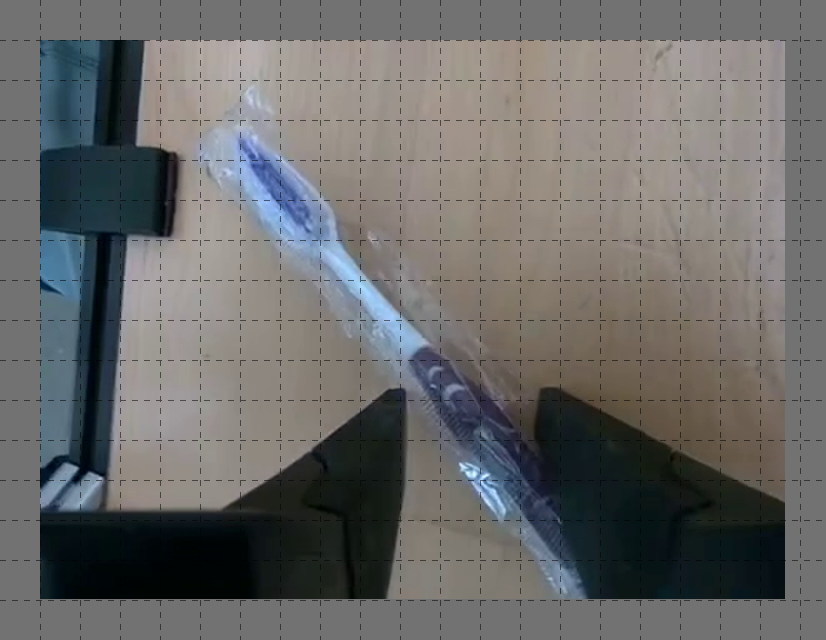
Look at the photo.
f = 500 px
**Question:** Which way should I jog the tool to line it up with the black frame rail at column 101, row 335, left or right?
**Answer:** left

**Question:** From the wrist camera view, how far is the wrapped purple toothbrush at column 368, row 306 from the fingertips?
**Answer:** 3.2 centimeters

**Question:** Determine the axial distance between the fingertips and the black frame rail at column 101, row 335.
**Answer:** 2.7 centimeters

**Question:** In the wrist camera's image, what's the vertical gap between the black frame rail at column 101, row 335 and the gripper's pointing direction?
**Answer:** 0.6 centimeters up

